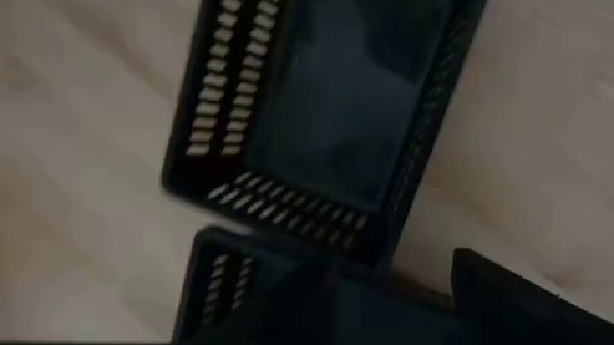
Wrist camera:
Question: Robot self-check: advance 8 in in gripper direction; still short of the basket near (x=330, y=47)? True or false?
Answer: false

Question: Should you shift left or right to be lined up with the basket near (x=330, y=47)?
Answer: Pretty sure it's left.

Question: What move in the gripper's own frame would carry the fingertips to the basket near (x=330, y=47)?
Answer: Move 1.2 in to the left, 2.3 in up and 5.4 in forward.

